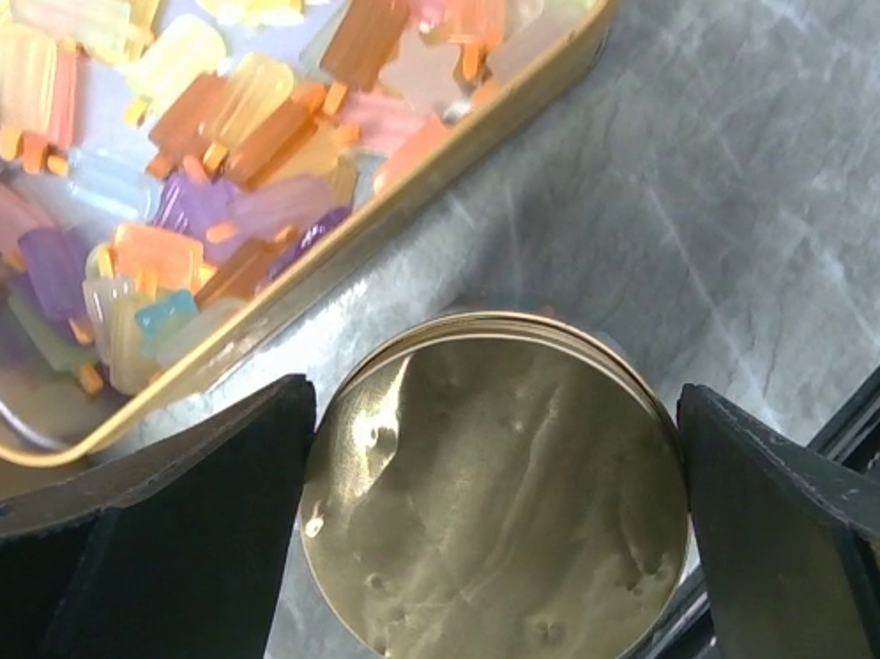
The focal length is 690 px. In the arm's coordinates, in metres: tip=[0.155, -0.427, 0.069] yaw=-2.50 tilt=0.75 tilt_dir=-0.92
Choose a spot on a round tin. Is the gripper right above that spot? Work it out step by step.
Round tin: at (492, 515)
Where the gripper would land: (500, 397)
Offset right in the image ~ 0.000 m
Offset up in the image ~ -0.016 m
Image right, in the arm's axes = (cos(yaw), sin(yaw)) = (cos(-2.50), sin(-2.50)) = (-0.801, -0.598)
Image up, in the arm's axes = (-sin(yaw), cos(yaw)) = (0.598, -0.801)
Move = offset right * image right + offset up * image up = 0.000 * (-0.801, -0.598) + (-0.016) * (0.598, -0.801) = (-0.010, 0.013) m
Goal = tip + move = (0.155, -0.427) + (-0.010, 0.013) = (0.145, -0.414) m
Distance to move = sqrt((-0.010)**2 + 0.013**2) = 0.016 m
Lined up (within 0.02 m)? 0.016 < 0.02, so yes
